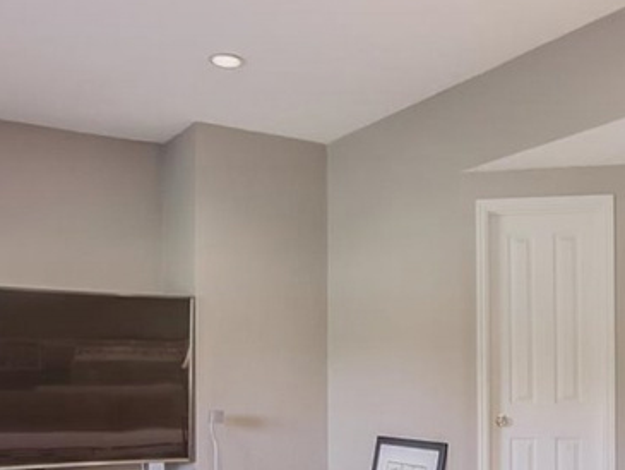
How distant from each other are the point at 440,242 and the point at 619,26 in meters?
1.41

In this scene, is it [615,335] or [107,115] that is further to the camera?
[107,115]

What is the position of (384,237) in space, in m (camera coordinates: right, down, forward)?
(0.43, 0.04, 4.61)

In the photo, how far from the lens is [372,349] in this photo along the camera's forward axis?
4608 mm

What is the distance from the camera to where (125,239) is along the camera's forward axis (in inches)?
202

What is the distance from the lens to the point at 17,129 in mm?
4956

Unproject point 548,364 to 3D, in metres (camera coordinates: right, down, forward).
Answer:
(1.24, 0.68, 3.93)

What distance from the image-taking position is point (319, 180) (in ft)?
16.8

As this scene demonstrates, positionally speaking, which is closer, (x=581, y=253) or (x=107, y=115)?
(x=581, y=253)

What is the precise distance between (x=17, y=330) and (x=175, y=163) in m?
1.43

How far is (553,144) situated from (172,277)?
2.56 meters

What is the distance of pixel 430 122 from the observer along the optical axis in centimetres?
432

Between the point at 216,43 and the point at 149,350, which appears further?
the point at 149,350

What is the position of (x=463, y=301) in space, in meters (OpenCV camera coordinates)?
(0.80, 0.36, 4.03)

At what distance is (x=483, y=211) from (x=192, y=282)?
176cm

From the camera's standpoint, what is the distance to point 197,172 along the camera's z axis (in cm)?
477

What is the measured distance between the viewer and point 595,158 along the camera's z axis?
382 centimetres

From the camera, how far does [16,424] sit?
13.7 ft

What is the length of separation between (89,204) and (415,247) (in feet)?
6.86

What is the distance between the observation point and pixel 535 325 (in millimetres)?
3981

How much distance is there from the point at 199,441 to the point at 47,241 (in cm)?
153
